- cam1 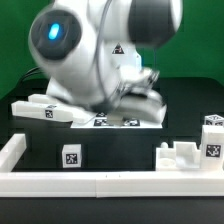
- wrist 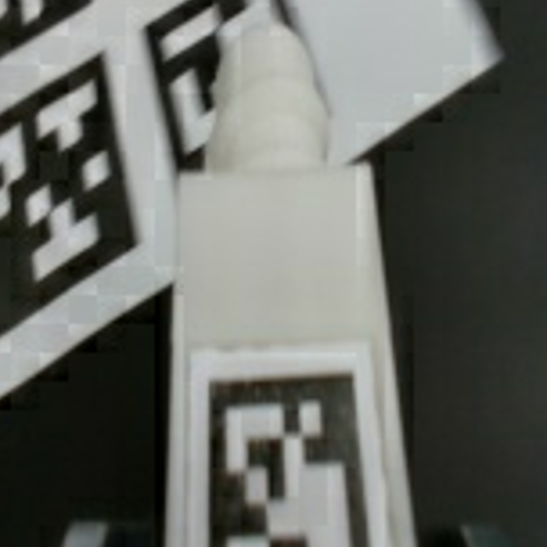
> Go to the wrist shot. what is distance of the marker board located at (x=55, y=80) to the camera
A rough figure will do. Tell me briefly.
19 cm, roughly.
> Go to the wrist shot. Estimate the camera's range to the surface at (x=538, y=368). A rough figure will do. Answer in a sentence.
The camera is 15 cm from the surface at (x=538, y=368).
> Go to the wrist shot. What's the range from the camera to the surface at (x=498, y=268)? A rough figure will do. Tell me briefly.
Roughly 16 cm from the viewpoint.
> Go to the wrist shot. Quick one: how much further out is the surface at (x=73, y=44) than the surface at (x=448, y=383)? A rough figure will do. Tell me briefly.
Around 4 cm deeper.
